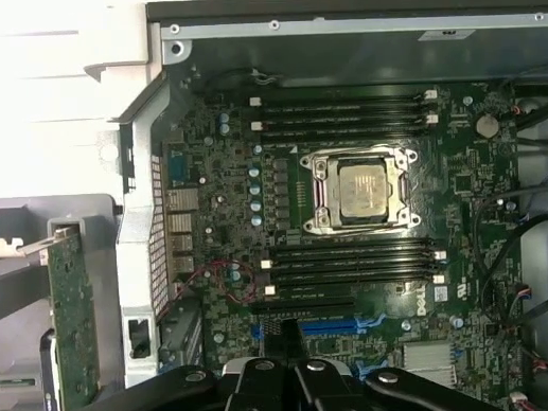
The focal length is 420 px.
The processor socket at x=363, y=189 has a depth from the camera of 357 mm.
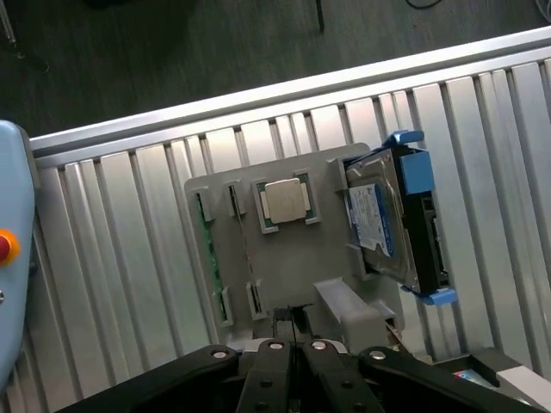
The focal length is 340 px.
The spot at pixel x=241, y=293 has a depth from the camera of 370 mm.
